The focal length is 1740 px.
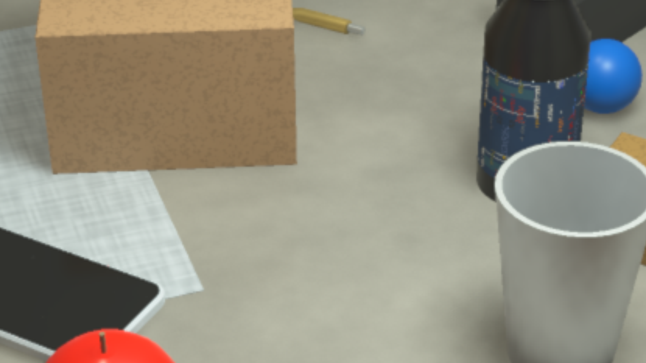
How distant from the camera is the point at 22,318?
85.2cm

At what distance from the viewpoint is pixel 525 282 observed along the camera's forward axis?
78.7 centimetres

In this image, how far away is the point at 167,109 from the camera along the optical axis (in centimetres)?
94.5

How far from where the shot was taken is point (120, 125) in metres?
0.95

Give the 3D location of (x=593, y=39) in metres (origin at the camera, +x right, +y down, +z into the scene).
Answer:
(0.163, -0.085, 1.047)

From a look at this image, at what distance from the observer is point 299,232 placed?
921mm

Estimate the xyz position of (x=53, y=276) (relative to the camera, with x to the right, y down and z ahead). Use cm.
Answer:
(-13.6, 4.8, 87.9)

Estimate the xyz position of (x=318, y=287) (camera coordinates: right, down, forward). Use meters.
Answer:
(-0.002, 0.054, 0.884)

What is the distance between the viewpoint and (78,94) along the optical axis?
93.6 cm

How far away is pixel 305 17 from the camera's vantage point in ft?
3.58

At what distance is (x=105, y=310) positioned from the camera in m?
0.86

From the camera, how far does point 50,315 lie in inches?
33.62
